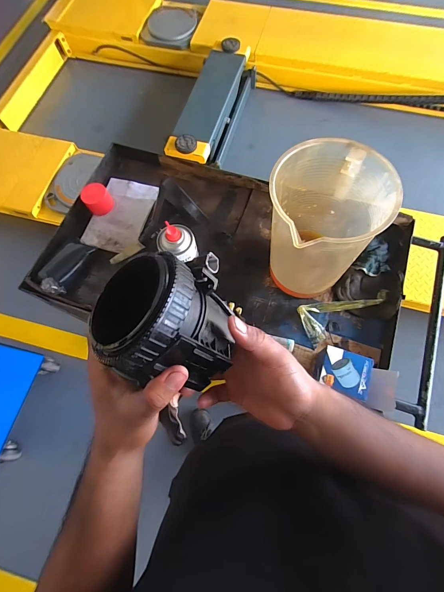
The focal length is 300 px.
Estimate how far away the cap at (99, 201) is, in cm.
77.2
